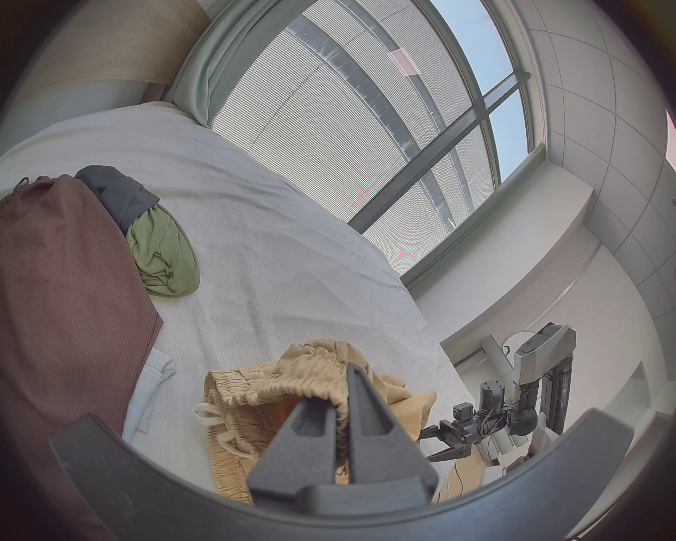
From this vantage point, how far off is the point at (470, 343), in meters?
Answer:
About 1.96 m from the camera.
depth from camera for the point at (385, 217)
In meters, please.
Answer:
Close to 1.51 m.
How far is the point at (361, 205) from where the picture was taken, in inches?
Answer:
The point at (361, 205) sits about 58 in away.
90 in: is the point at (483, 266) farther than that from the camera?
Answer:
no
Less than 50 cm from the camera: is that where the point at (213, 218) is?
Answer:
yes
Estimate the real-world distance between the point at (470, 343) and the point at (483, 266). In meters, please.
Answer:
My estimate is 1.06 m.
